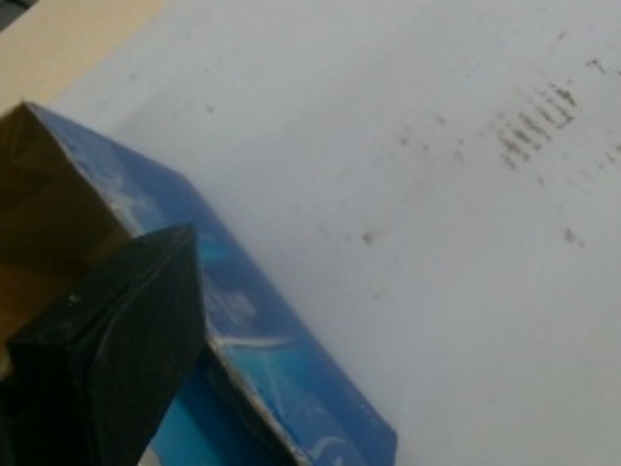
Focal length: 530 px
(1) How far back from the lens is the point at (462, 205)? (Unit: inches) Answer in a sentence.
Solution: The point at (462, 205) sits 14.7 inches from the camera.
(2) How far back from the lens is the point at (81, 212)? (Unit: inches) Answer in a sentence.
Solution: The point at (81, 212) sits 14.0 inches from the camera.
(3) How far back from the lens is the point at (83, 37)? (Unit: inches) Answer in a sentence.
Solution: The point at (83, 37) sits 17.4 inches from the camera.
(4) How far back from the lens is the point at (452, 324)? (Unit: inches) Answer in a sentence.
Solution: The point at (452, 324) sits 14.4 inches from the camera.
(5) How far back from the lens is the point at (442, 219)? (Unit: inches) Answer in a sentence.
Solution: The point at (442, 219) sits 14.7 inches from the camera.
(6) How far back from the lens is the point at (292, 268)? (Unit: inches) Answer in a sentence.
Solution: The point at (292, 268) sits 15.3 inches from the camera.
